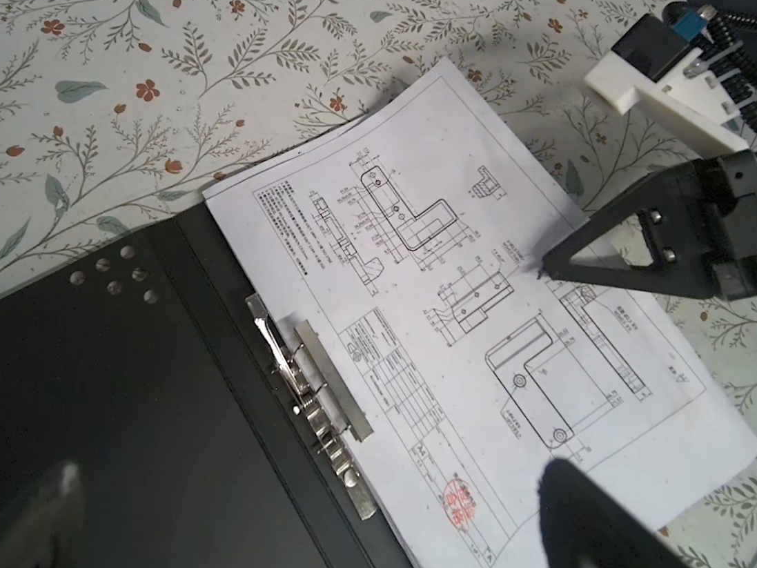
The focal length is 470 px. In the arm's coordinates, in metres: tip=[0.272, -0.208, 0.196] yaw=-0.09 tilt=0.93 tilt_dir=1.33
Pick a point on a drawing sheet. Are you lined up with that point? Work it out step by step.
Drawing sheet: at (389, 231)
Where the gripper would land if lowered straight down: (240, 475)
Gap right in the picture ≈ 0.097 m
Gap up in the picture ≈ 0.142 m
Picture right, in the arm's axes = (cos(yaw), sin(yaw)) = (cos(-0.09), sin(-0.09)) = (0.996, -0.090)
Picture up, in the arm's axes = (-sin(yaw), cos(yaw)) = (0.090, 0.996)
Move = gap right × picture right + gap up × picture up = 0.097 × (0.996, -0.090) + 0.142 × (0.090, 0.996) = (0.109, 0.133) m
New position = tip + move = (0.272, -0.208) + (0.109, 0.133) = (0.381, -0.075) m
Distance to move = √(0.109² + 0.133²) = 0.172 m
Lined up (within 0.02 m)? 0.172 ≥ 0.02, so no
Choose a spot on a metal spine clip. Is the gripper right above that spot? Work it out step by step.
Metal spine clip: at (316, 401)
Where the gripper would land if lowered straight down: (240, 475)
Gap right in the picture ≈ 0.043 m
Gap up in the picture ≈ 0.036 m
Picture right, in the arm's axes = (cos(yaw), sin(yaw)) = (cos(-0.09), sin(-0.09)) = (0.996, -0.090)
Picture up, in the arm's axes = (-sin(yaw), cos(yaw)) = (0.090, 0.996)
Move = gap right × picture right + gap up × picture up = 0.043 × (0.996, -0.090) + 0.036 × (0.090, 0.996) = (0.046, 0.032) m
New position = tip + move = (0.272, -0.208) + (0.046, 0.032) = (0.318, -0.176) m
Distance to move = √(0.046² + 0.032²) = 0.056 m
Lined up (within 0.02 m)? 0.056 ≥ 0.02, so no
